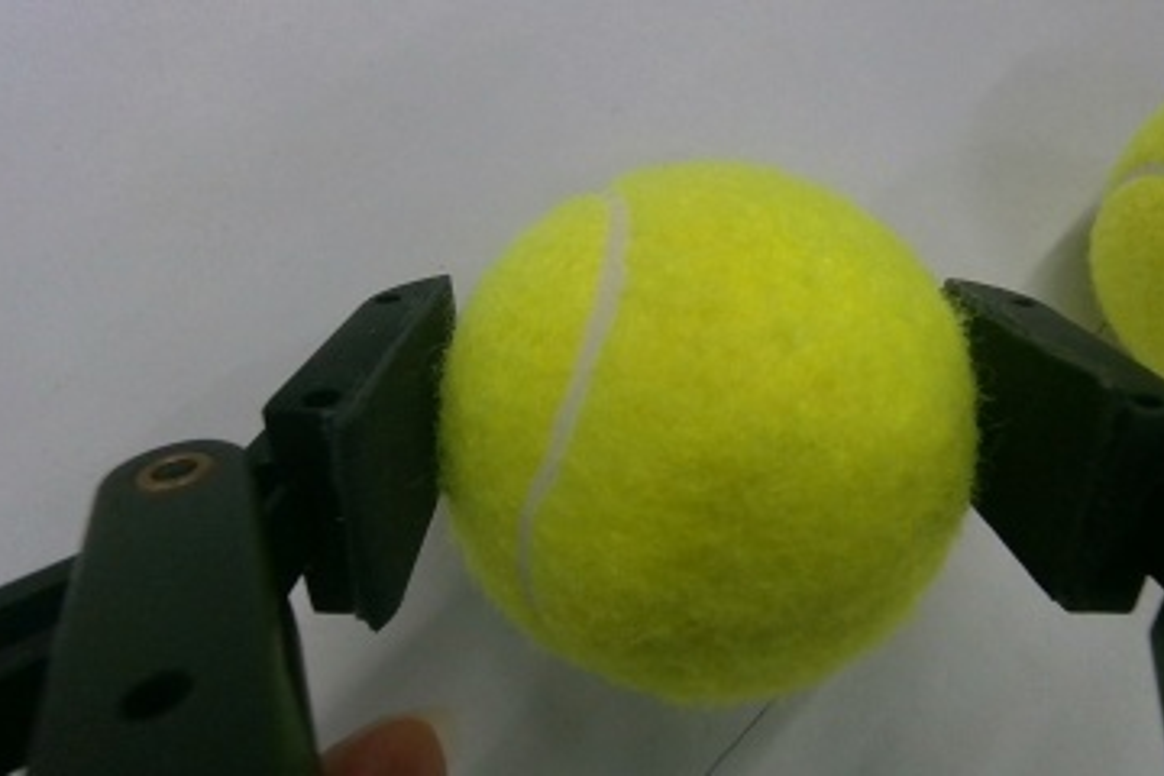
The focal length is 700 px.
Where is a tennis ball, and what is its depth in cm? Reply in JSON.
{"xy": [709, 383], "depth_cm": 5.6}
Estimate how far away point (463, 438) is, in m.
0.070
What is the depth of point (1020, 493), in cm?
9.0
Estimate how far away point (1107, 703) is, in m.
0.118
